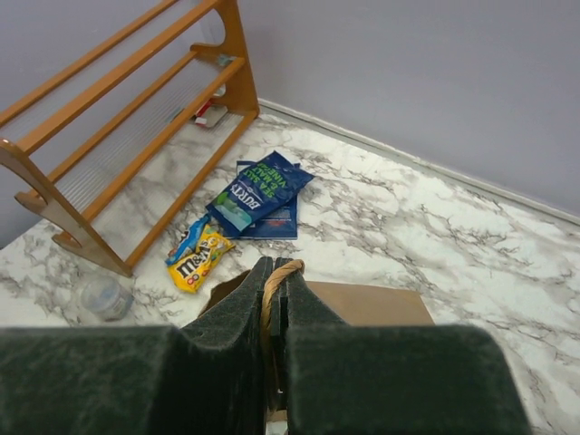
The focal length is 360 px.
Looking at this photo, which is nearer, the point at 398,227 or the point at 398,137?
the point at 398,227

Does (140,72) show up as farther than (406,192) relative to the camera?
Yes

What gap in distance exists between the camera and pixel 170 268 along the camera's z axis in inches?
23.49

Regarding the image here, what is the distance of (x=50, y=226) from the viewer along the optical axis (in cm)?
73.7

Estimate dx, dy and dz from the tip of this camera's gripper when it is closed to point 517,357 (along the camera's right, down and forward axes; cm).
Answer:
(31.4, 17.0, 32.9)

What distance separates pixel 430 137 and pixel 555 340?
0.395 m

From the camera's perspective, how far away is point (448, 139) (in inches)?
26.29

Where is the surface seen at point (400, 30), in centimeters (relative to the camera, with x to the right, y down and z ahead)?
(18.0, -31.3, 58.5)

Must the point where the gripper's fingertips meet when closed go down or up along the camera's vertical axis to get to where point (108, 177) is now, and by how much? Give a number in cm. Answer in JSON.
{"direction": "up", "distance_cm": 8.8}

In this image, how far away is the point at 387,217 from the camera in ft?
2.133

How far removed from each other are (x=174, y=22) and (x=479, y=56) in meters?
0.514

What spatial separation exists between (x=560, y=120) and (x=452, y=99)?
0.527 feet

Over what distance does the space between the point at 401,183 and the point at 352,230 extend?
148mm

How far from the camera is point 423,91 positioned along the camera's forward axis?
0.633m

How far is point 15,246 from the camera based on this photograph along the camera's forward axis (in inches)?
28.08

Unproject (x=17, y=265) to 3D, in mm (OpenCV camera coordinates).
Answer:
(-531, 91, 682)

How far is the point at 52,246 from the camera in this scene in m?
0.701

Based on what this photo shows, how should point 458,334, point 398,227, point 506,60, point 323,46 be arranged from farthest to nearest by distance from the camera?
point 323,46
point 398,227
point 506,60
point 458,334

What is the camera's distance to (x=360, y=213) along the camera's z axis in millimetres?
662

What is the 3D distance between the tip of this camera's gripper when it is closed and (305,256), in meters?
0.471

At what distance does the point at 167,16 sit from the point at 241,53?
168 millimetres

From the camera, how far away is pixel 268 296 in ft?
0.322

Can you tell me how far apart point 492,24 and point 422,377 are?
614mm

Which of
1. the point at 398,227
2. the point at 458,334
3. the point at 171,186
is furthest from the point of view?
the point at 171,186

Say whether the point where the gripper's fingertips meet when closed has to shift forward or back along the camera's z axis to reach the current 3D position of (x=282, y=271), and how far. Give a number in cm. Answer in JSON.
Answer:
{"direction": "back", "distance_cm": 2.8}

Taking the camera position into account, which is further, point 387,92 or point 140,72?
point 140,72

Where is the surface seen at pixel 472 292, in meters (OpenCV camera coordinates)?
(0.277, 0.112, 0.543)
